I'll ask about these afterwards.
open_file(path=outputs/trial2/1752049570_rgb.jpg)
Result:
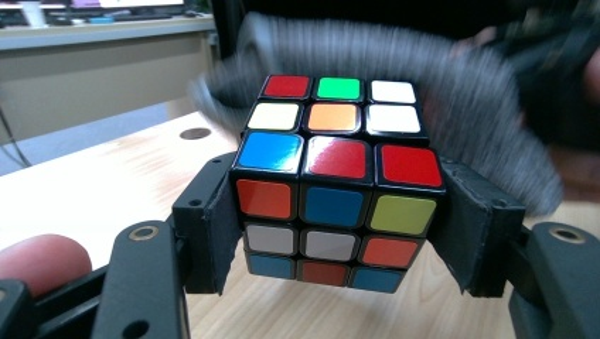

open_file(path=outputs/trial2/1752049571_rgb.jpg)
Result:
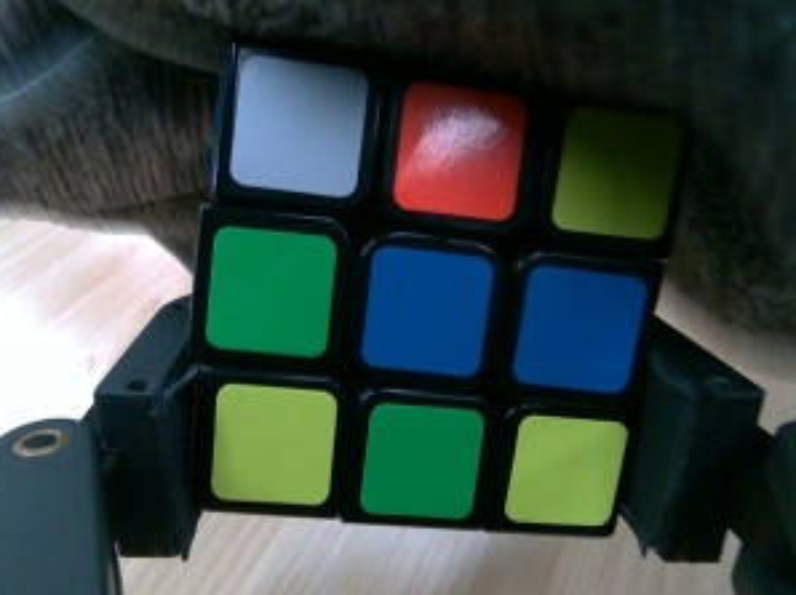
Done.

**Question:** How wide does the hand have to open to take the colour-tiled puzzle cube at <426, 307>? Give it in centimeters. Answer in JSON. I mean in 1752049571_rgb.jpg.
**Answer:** {"estimate_cm": 6.0}

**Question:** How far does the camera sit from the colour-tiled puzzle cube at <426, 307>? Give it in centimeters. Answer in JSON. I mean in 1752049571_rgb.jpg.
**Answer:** {"estimate_cm": 7.7}

